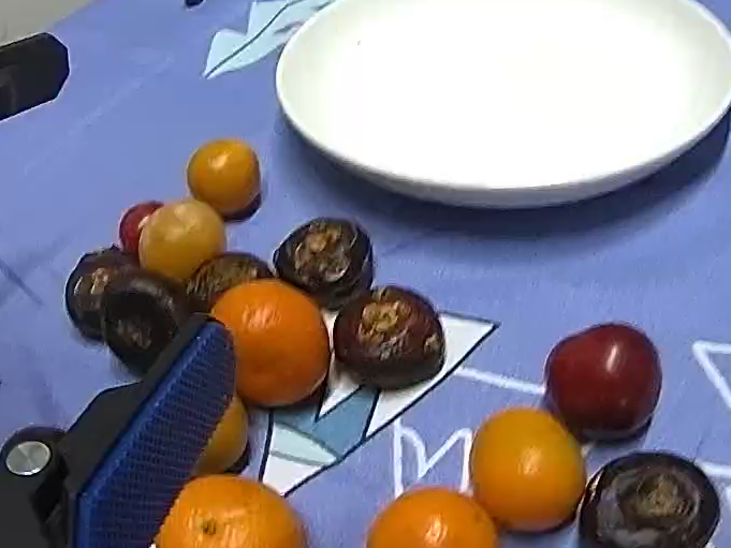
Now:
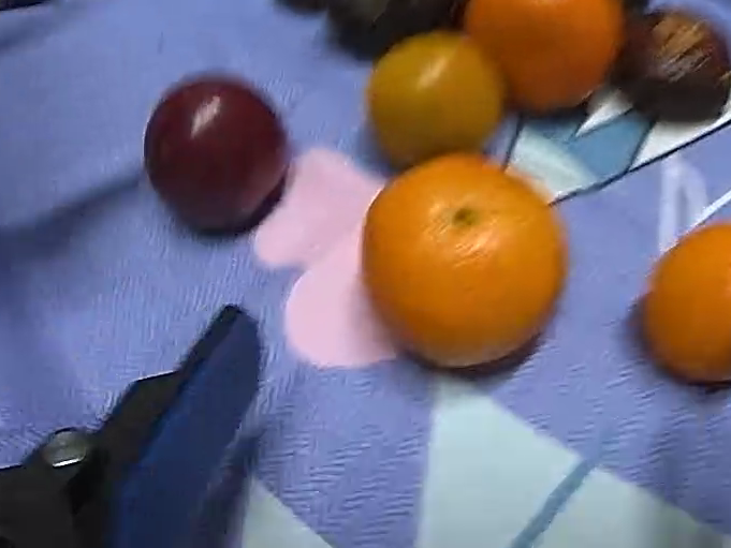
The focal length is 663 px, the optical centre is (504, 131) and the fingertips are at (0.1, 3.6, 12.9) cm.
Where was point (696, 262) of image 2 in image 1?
[396, 527]
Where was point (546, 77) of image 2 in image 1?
[275, 387]
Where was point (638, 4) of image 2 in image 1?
[355, 289]
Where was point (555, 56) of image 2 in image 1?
[274, 372]
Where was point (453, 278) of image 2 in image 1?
out of view
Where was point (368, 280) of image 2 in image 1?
out of view
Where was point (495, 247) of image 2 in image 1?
[236, 545]
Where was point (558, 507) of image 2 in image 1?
out of view
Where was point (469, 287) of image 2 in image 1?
out of view
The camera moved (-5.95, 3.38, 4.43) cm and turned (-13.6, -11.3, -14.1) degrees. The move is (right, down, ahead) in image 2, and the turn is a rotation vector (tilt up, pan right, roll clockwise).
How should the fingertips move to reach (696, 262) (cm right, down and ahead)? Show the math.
Same point in image 1: (396, 527)
Lens distortion: too large to triangulate
Depth by eye: about 13.7 cm
Right of the camera: about 4.2 cm
Down from the camera: about 2.8 cm
Offset = (right, down, depth) - fingertips = (4.2, 2.8, 13.7) - (0.1, 3.6, 12.9) = (4.1, -0.8, 0.8) cm
Between the fingers? maybe
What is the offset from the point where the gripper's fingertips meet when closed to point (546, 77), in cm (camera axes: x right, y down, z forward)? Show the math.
Same point in image 1: (275, 387)
Lens distortion: too large to triangulate
Depth by eye: about 18.4 cm
Right of the camera = (x - centre x) * depth / focal length = (546 - 504) * 18.4 / 663 = 1.2 cm
Down from the camera = (y - centre y) * depth / focal length = (77 - 131) * 18.4 / 663 = -1.5 cm
Offset = (right, down, depth) - fingertips = (1.2, -1.5, 18.4) - (0.1, 3.6, 12.9) = (1.1, -5.1, 5.5) cm
Between the fingers? no
